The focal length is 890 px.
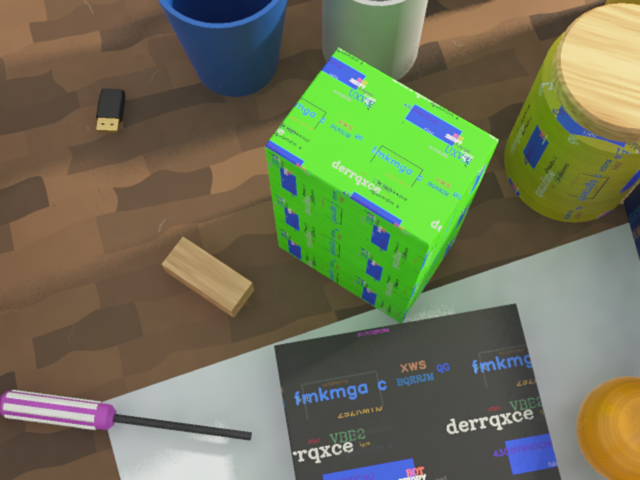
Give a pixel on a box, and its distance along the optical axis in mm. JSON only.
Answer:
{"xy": [373, 182], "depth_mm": 428}

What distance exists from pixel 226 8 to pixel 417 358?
0.902ft

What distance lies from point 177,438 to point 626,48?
34.2 cm

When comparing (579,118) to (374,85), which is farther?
(579,118)

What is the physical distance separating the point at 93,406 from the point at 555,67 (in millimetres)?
329

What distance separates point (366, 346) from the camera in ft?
1.763

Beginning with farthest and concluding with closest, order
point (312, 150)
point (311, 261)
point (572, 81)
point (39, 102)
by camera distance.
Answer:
point (39, 102)
point (311, 261)
point (572, 81)
point (312, 150)

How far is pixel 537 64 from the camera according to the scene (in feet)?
2.055

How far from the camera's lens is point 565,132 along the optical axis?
1.598 feet

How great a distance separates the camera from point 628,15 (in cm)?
48.5

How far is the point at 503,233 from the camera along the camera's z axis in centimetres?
58.6

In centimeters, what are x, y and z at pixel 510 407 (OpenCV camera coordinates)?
(11.2, 9.9, 52.5)

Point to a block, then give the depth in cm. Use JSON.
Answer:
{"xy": [208, 277], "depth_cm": 55.8}

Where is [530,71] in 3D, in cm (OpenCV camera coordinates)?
(14.7, -11.8, 62.5)

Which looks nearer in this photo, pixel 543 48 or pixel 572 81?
pixel 572 81

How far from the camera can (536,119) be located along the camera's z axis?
0.512 metres

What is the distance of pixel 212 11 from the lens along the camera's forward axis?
2.018 ft

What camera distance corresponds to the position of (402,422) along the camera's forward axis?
0.523m

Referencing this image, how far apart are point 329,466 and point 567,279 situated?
19.6 cm
